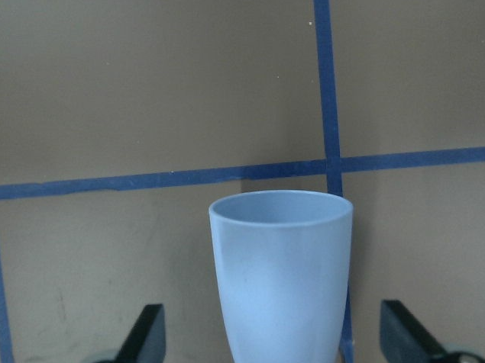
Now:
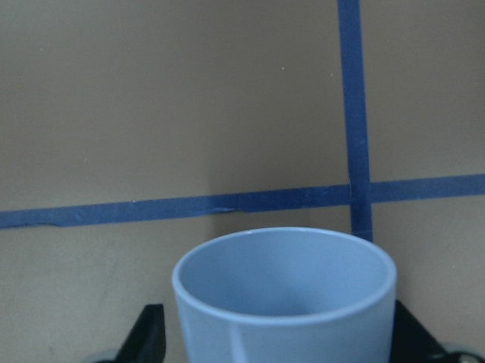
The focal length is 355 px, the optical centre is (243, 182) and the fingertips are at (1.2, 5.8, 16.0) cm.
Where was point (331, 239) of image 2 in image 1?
[312, 196]
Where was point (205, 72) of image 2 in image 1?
[223, 80]
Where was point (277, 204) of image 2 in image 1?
[274, 174]
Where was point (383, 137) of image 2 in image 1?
[349, 126]
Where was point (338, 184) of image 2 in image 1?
[318, 159]
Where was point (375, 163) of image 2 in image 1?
[343, 144]
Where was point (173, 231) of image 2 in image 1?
[200, 193]
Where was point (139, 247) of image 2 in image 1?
[175, 205]
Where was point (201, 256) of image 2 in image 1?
[224, 205]
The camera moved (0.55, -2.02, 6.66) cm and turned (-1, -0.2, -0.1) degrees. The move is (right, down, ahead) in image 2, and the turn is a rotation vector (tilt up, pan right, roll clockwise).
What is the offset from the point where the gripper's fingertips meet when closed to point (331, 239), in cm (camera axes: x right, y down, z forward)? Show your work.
In image 1: (312, 196)
Lens distortion: small
Without the rotation = (312, 196) rotated by (1, 0.2, 0.1) degrees = (313, 190)
Disparity in y = 190 - 239 = -49 px
Pixels from centre = 190 - 182 = 8 px
Depth = (focal length · move down - pixels from centre · move ahead) / disparity = (355 · (-2.02) - 8 · 6.66) / (-49) = (-717.1 - 53.28) / (-49) = -770.38 / (-49) = 15.7 cm
Right of the camera = (x - centre x) · depth / focal length = (331 - 243) · 15.7 / 355 = 3.9 cm
Down from the camera = (y - centre y) · depth / focal length = (239 - 182) · 15.7 / 355 = 2.5 cm
From the fingertips = (right, down, depth) - fingertips = (3.9, 2.5, 15.7) - (1.2, 5.8, 16.0) = (2.7, -3.3, -0.3) cm
Between the fingers? no
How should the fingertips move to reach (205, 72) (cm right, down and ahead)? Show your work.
In image 1: (223, 80)
Lens distortion: small
Without the rotation = (223, 80) rotated by (1, 0.2, 0.1) degrees = (224, 73)
Disparity in x = 224 - 205 = 19 px
Pixels from centre = 224 - 243 = -19 px
Depth = (focal length · move right - pixels from centre · move ahead) / disparity = (355 · 0.55 - (-19) · 6.66) / 19 = (195.25 - (-126.54)) / 19 = 321.79 / 19 = 16.9 cm
Right of the camera = (x - centre x) · depth / focal length = (205 - 243) · 16.9 / 355 = -1.8 cm
Down from the camera = (y - centre y) · depth / focal length = (72 - 182) · 16.9 / 355 = -5.2 cm
From the fingertips = (right, down, depth) - fingertips = (-1.8, -5.2, 16.9) - (1.2, 5.8, 16.0) = (-3.0, -11.0, 0.9) cm
Between the fingers? no
